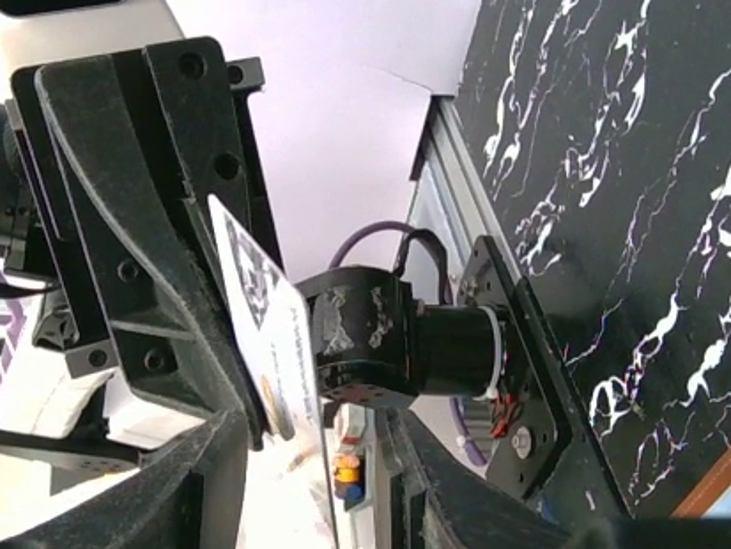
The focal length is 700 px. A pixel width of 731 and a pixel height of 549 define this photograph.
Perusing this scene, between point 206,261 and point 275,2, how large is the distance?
0.484 m

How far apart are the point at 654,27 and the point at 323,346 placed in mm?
240

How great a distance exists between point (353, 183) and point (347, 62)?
13.1 centimetres

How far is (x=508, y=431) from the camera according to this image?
45.5cm

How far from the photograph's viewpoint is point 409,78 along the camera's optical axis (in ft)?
2.189

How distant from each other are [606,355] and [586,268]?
2.10 inches

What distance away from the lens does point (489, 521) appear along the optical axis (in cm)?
8.0

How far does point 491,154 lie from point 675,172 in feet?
0.778

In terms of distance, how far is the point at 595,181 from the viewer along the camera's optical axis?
386 mm

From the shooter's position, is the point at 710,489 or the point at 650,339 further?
the point at 650,339

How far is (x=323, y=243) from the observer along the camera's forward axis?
0.790 meters

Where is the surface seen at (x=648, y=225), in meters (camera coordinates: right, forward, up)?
(0.133, 0.334, 0.022)

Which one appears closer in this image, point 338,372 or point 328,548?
point 328,548

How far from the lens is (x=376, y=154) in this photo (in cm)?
71.9

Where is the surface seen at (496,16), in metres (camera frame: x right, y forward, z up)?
(0.101, 0.563, 0.199)

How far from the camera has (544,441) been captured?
40.4 cm

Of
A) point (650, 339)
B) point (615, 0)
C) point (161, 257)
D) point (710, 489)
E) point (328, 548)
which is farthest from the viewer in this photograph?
point (615, 0)

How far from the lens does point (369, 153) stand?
717 millimetres

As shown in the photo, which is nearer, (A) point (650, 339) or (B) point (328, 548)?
(B) point (328, 548)

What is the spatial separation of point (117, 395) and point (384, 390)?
226mm

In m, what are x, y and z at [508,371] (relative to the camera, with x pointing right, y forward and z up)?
(0.093, 0.453, -0.063)

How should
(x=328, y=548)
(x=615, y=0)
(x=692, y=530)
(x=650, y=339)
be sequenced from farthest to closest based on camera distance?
(x=615, y=0) > (x=650, y=339) > (x=328, y=548) > (x=692, y=530)

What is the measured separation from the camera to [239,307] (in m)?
0.151
